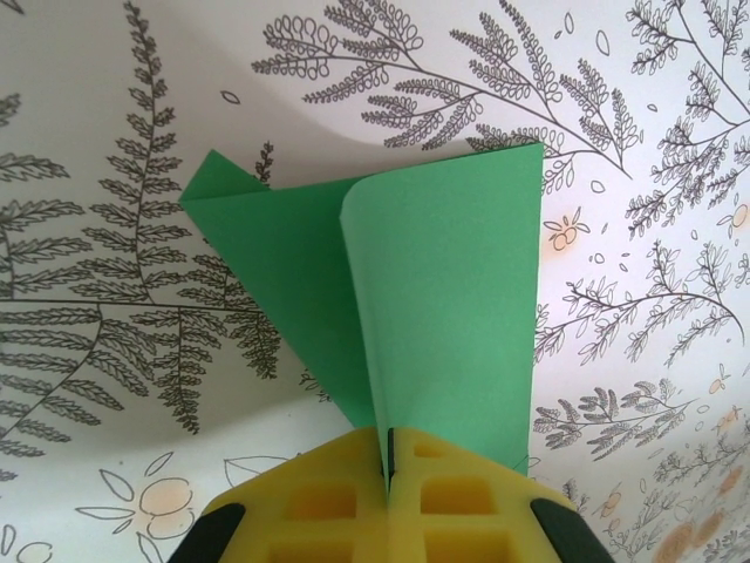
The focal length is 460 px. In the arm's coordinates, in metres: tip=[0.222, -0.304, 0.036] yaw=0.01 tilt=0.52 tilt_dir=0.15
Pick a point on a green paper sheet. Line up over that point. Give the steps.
Green paper sheet: at (450, 293)
Spot straight below the gripper: (345, 397)
Offset right in the image ≈ 0.029 m
Offset up in the image ≈ 0.022 m
Image right, in the arm's axes = (cos(yaw), sin(yaw)) = (cos(0.01), sin(0.01)) = (1.000, 0.010)
Image up, in the arm's axes = (-sin(yaw), cos(yaw)) = (-0.010, 1.000)
Move = offset right * image right + offset up * image up = 0.029 * (1.000, 0.010) + 0.022 * (-0.010, 1.000) = (0.029, 0.022) m
Target = tip + move = (0.222, -0.304) + (0.029, 0.022) = (0.251, -0.282) m
Distance to move = sqrt(0.029^2 + 0.022^2) = 0.036 m
Lined up before the move (within 0.02 m)? 0.036 >= 0.02, so no
